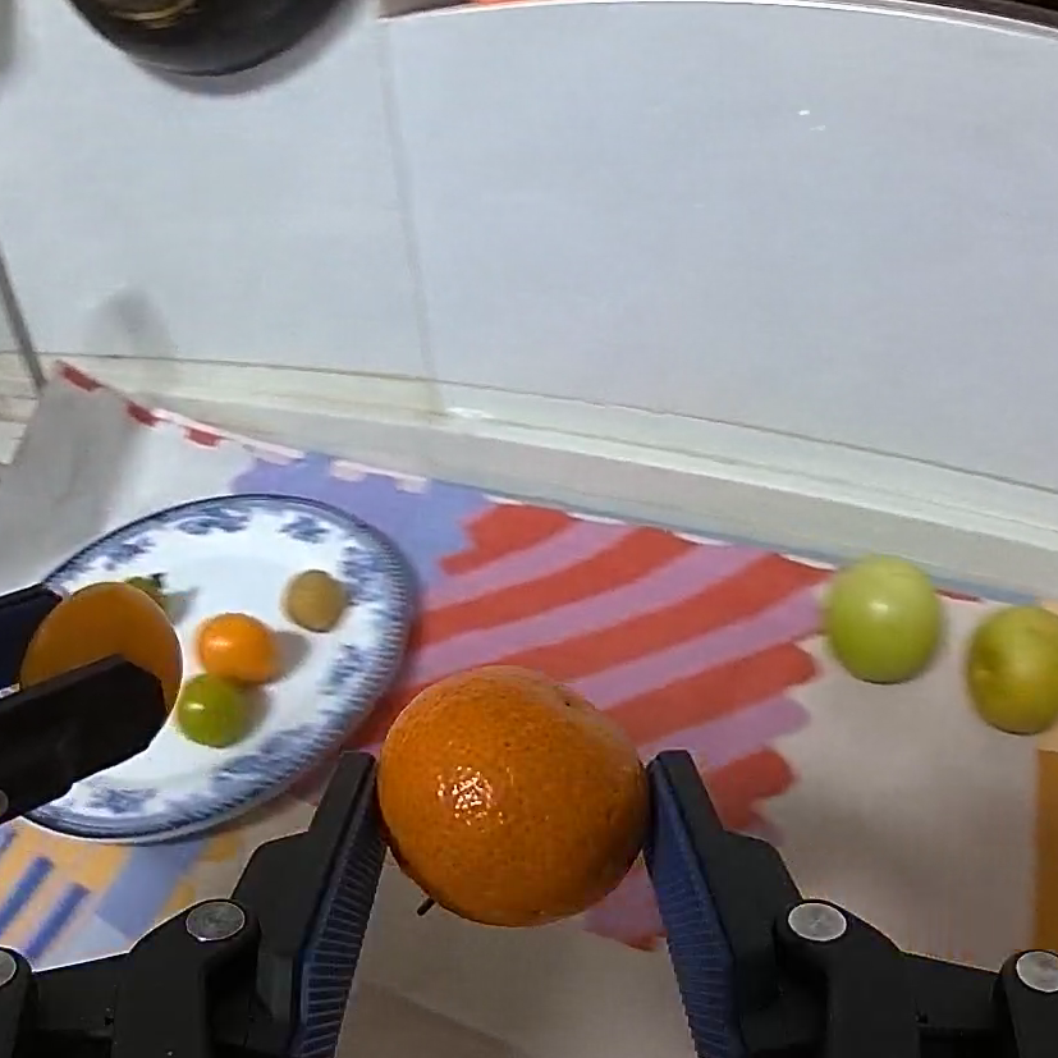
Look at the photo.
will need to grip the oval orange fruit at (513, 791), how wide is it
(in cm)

Somewhere near 4.0 cm.

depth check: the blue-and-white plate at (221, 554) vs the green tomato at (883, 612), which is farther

The blue-and-white plate lies farther out.

